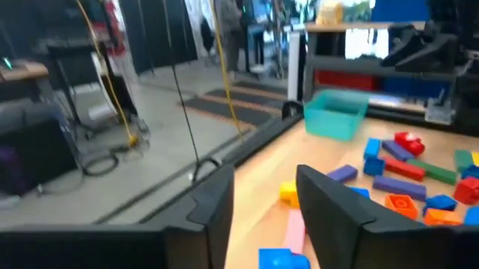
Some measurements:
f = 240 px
Q1. If a vertical crop line were drawn between the pink bar and the blue block at (375, 164), which side, right or left, should you keep to retain the blue block at (375, 164)?
A1. right

Q2. If the pink bar and the small red block at (397, 167) swapped places, would the pink bar end up farther left in the picture?
A2. no

Q3. Pushing the small red block at (397, 167) rightward: does that bring it nearer the image centre?
A3. no

